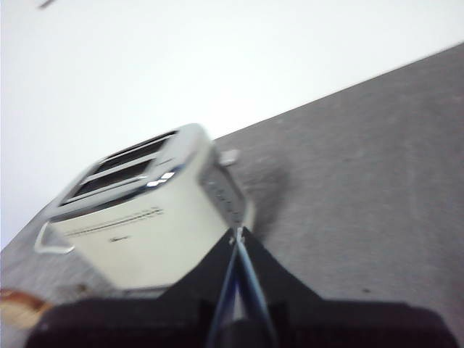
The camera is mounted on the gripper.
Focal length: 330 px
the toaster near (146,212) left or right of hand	Left.
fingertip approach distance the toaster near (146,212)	9.2 inches.
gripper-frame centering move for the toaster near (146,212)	Left: 4.2 inches / down: 4.3 inches.
